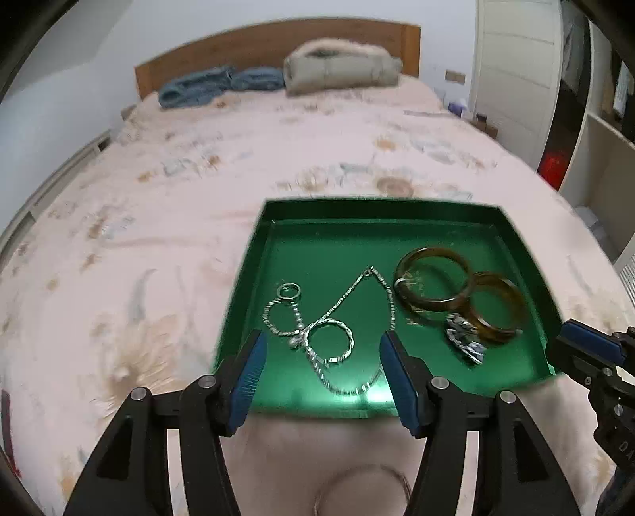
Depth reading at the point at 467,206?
255 millimeters
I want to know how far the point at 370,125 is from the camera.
546 millimeters
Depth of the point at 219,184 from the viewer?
357 millimeters
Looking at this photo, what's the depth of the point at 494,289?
203 millimeters
